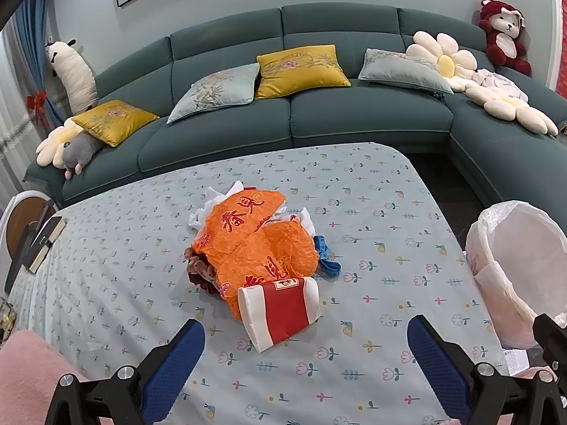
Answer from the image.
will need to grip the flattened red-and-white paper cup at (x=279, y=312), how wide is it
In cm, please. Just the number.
8.7

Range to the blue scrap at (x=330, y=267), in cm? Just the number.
33.4

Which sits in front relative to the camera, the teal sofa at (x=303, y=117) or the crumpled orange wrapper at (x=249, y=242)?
crumpled orange wrapper

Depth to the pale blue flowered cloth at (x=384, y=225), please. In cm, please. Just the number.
38.0

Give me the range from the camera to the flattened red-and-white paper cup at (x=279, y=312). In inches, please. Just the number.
10.2

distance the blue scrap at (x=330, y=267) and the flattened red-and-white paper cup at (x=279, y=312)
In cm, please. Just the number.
10.5

